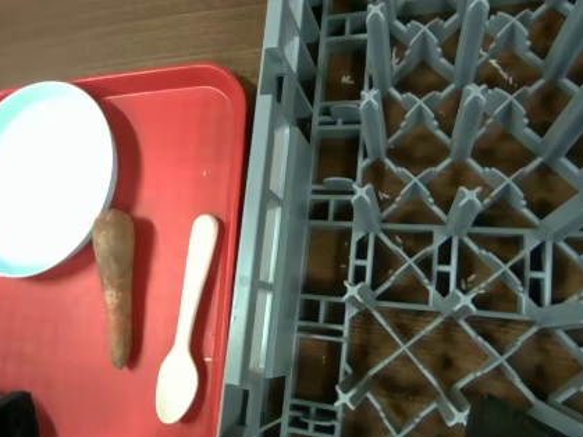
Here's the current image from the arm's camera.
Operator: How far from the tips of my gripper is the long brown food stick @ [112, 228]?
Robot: About 11.3 in
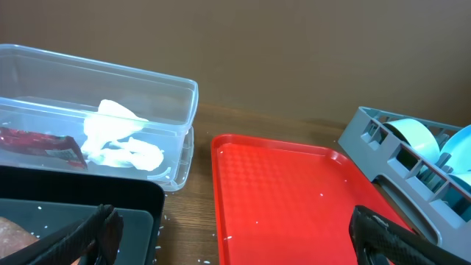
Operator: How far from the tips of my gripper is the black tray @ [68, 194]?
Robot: About 10.3 in
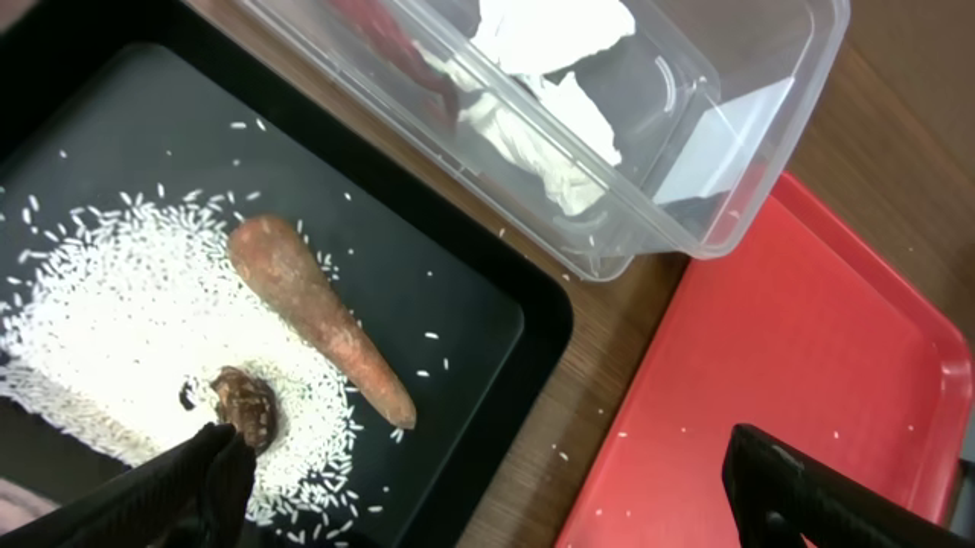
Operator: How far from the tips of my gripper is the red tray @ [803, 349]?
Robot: About 14.1 in
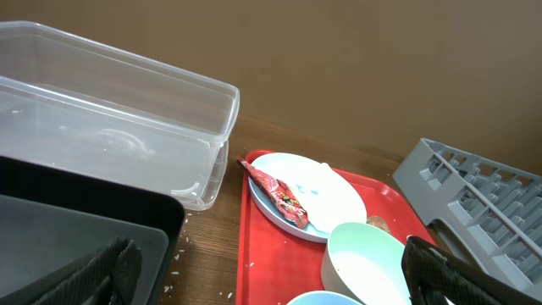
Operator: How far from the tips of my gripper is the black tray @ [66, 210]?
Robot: About 10.6 in
